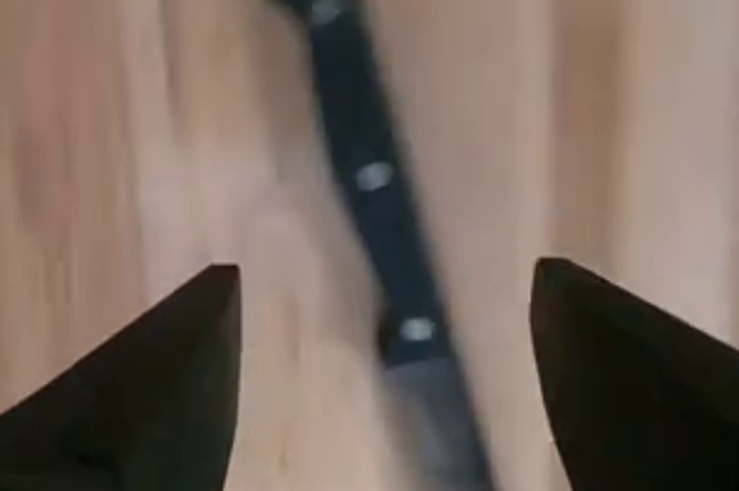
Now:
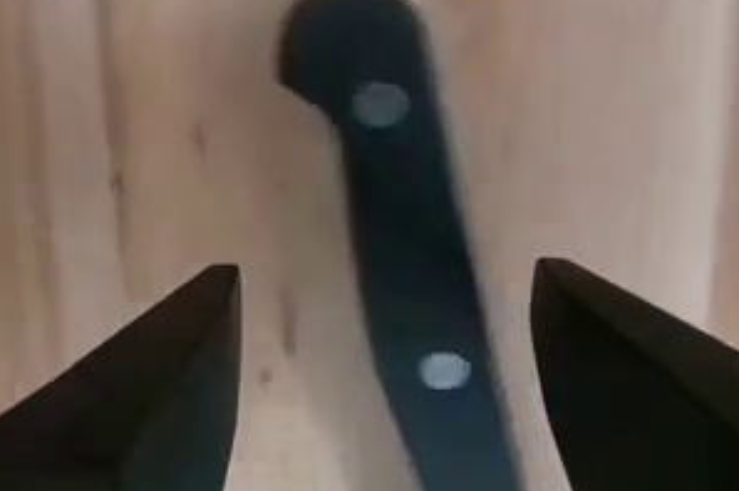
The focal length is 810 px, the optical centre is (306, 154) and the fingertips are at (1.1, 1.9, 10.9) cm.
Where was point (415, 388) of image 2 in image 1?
[358, 192]
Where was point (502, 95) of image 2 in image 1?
[405, 8]
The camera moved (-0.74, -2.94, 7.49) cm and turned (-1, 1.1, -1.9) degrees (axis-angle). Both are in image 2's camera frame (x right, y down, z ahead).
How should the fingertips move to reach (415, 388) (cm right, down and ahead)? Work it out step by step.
In image 1: (358, 192)
Lens distortion: small
Without the rotation = (358, 192) rotated by (1, -1.1, 1.9) degrees = (341, 179)
Parallax in y = 179 - 388 = -209 px
Pixels from centre = 179 - 154 = 25 px
Depth = (focal length · move down - pixels from centre · move ahead) / parallax = (810 · (-2.94) - 25 · 7.49) / (-209) = (-2381.4 - 187.25) / (-209) = -2568.65 / (-209) = 12.3 cm
Right of the camera = (x - centre x) · depth / focal length = (415 - 306) · 12.3 / 810 = 1.7 cm
Down from the camera = (y - centre y) · depth / focal length = (388 - 154) · 12.3 / 810 = 3.6 cm
Offset = (right, down, depth) - fingertips = (1.7, 3.6, 12.3) - (1.1, 1.9, 10.9) = (0.6, 1.7, 1.4) cm
Between the fingers? no
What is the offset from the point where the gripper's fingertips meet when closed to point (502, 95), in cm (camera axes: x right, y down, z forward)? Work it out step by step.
In image 1: (405, 8)
Lens distortion: small
Without the rotation = (405, 8) rotated by (1, -1.1, 1.9) degrees = (395, -3)
Parallax in x = 395 - 502 = -107 px
Pixels from centre = 395 - 306 = 89 px
Depth = (focal length · move right - pixels from centre · move ahead) / parallax = (810 · (-0.74) - 89 · 7.49) / (-107) = (-599.4 - 666.61) / (-107) = -1266.01 / (-107) = 11.8 cm
Right of the camera = (x - centre x) · depth / focal length = (502 - 306) · 11.8 / 810 = 2.9 cm
Down from the camera = (y - centre y) · depth / focal length = (95 - 154) · 11.8 / 810 = -0.9 cm
Offset = (right, down, depth) - fingertips = (2.9, -0.9, 11.8) - (1.1, 1.9, 10.9) = (1.8, -2.8, 0.9) cm
Between the fingers? no
